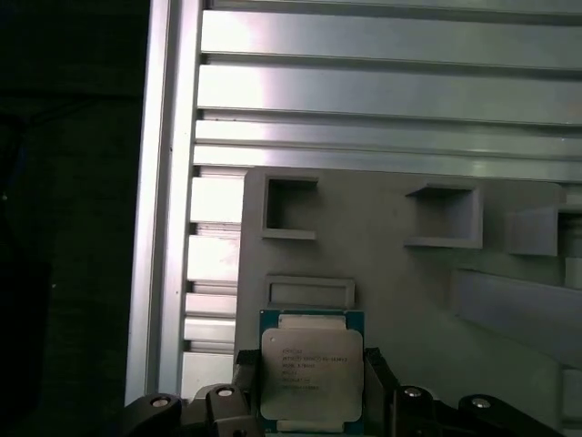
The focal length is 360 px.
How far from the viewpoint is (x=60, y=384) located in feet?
3.511

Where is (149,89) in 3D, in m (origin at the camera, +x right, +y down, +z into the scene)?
(-0.098, -0.093, 0.252)

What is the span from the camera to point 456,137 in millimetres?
251

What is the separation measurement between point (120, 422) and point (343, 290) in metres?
0.156

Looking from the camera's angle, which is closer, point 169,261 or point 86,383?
point 169,261

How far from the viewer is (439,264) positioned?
240 millimetres

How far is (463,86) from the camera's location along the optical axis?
0.251 meters

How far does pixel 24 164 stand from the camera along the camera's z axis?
1.102 meters

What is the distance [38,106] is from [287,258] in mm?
1132

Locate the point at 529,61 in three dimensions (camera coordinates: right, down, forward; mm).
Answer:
(169, -113, 251)

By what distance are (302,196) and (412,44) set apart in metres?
0.134

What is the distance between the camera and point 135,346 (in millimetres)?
245

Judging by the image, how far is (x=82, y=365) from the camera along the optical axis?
107.0 cm

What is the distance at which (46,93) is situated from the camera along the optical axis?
41.44 inches

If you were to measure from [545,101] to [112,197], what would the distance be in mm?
1109

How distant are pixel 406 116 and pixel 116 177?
1044 millimetres

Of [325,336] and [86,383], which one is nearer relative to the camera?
[325,336]

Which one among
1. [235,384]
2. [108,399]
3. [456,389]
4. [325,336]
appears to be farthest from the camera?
[108,399]

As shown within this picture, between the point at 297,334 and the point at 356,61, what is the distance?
0.643 ft

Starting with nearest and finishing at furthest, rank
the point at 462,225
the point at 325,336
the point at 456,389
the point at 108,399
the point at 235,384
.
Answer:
the point at 235,384, the point at 325,336, the point at 462,225, the point at 456,389, the point at 108,399

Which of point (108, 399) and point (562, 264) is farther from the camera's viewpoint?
point (108, 399)

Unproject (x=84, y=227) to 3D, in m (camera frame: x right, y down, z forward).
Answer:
(-0.626, 0.015, 1.093)

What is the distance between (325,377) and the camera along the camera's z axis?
0.489 ft
